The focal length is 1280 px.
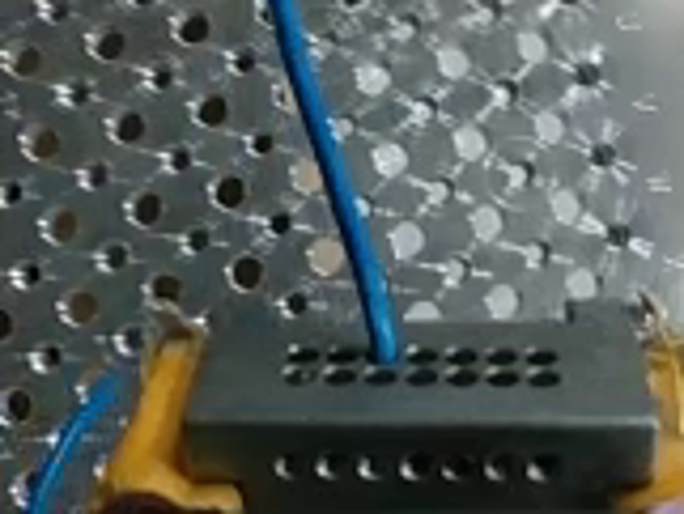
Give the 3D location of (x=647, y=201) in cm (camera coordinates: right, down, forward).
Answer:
(7.8, -1.4, 32.5)

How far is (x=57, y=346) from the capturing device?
0.325 m

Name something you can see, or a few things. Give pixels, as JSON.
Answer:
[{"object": "blue cable", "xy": [308, 104]}, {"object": "black connector", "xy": [422, 401]}]

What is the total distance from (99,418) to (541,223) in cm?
12.2

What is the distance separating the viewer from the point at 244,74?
0.326m

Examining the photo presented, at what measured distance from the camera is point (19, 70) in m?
0.331

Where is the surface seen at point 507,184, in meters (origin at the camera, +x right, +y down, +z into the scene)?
(0.042, -0.018, 0.324)

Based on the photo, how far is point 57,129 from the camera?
327 millimetres

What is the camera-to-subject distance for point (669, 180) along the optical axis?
1.065 feet

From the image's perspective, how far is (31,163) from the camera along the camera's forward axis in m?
0.327

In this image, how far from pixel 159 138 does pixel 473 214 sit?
0.081 m

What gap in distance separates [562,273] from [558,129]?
37mm

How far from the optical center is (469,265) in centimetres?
32.4

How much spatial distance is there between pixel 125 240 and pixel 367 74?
7.4 cm

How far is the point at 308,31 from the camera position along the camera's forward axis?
32.6 cm
